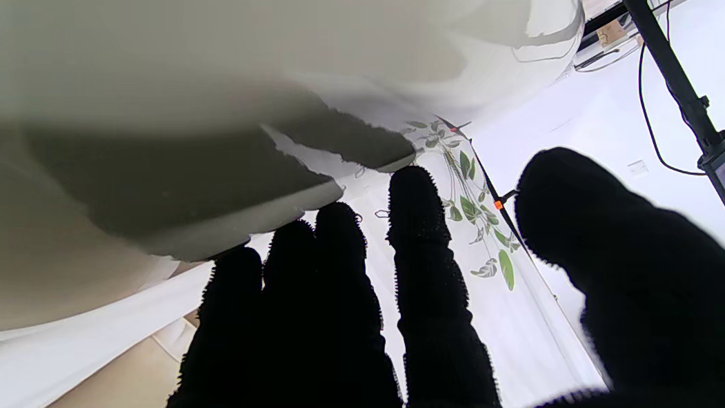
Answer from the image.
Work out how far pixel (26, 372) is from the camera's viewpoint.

I'd estimate 25.6 cm.

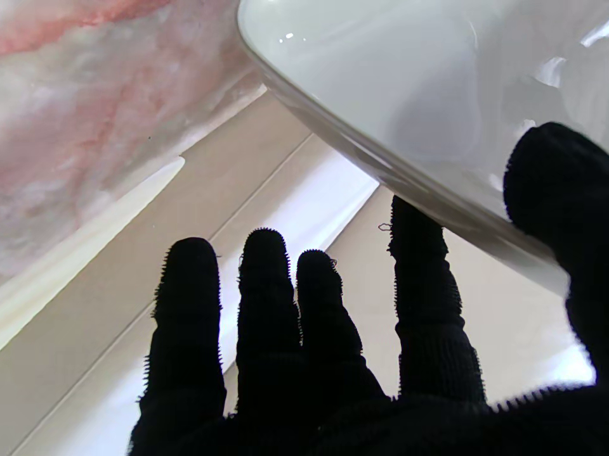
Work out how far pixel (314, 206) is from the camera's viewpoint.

I'd estimate 30.6 cm.

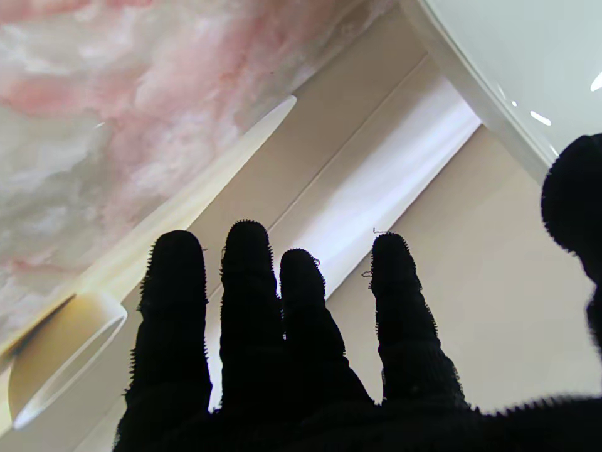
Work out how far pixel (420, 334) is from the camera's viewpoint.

I'd estimate 9.6 cm.

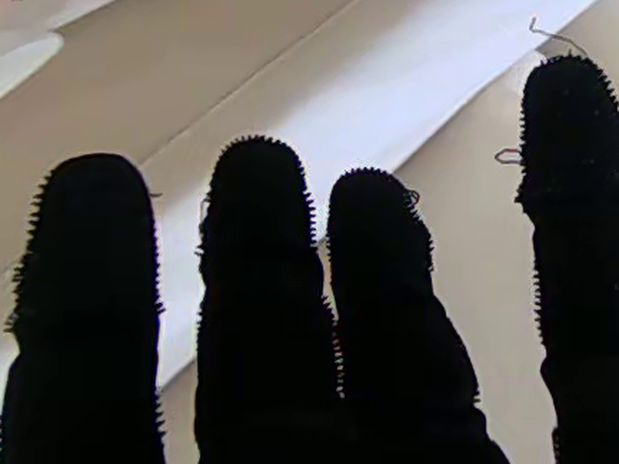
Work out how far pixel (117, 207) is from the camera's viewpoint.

I'd estimate 11.2 cm.

